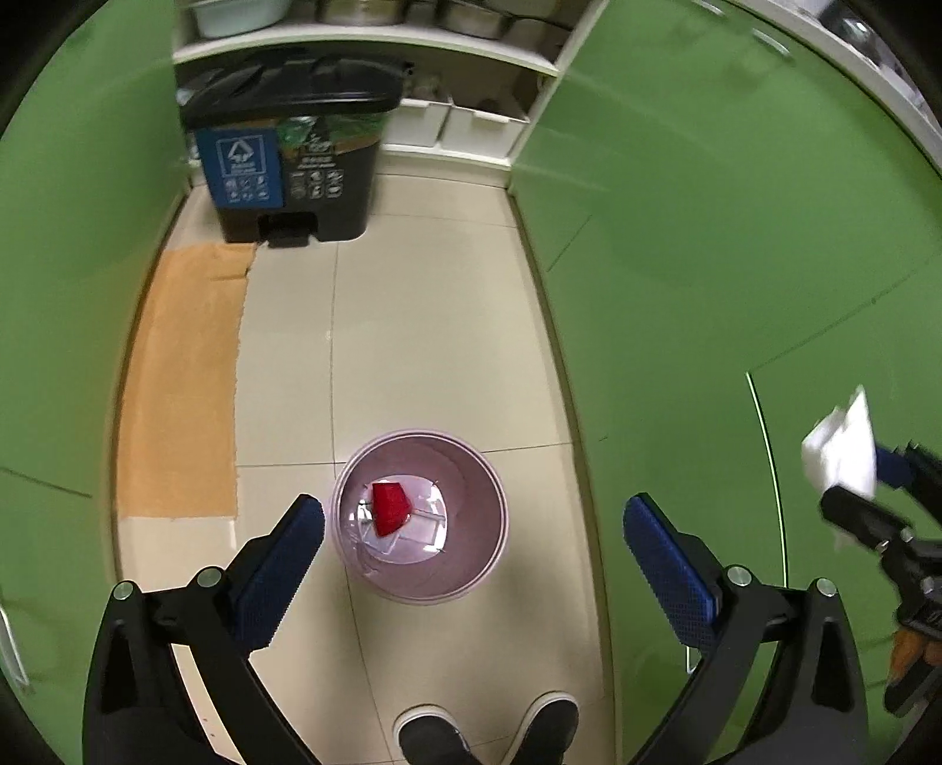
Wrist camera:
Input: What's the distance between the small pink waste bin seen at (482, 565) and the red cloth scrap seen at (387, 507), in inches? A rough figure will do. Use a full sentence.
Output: From the small pink waste bin seen at (482, 565) to the red cloth scrap seen at (387, 507) it is 7 in.
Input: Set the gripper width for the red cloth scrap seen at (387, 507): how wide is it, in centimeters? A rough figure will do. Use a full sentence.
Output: The real width of the red cloth scrap seen at (387, 507) is roughly 7 cm.
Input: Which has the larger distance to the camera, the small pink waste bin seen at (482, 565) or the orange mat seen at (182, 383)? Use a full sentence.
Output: Out of the small pink waste bin seen at (482, 565) and the orange mat seen at (182, 383), the one further from the camera is the orange mat.
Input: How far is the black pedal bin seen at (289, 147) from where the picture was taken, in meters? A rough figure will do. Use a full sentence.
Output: Relative to the camera, the black pedal bin seen at (289, 147) sits at a depth of 0.45 m.
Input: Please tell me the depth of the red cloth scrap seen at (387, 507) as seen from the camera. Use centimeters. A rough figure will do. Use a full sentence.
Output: The z-distance from the camera to the red cloth scrap seen at (387, 507) is 52 cm.
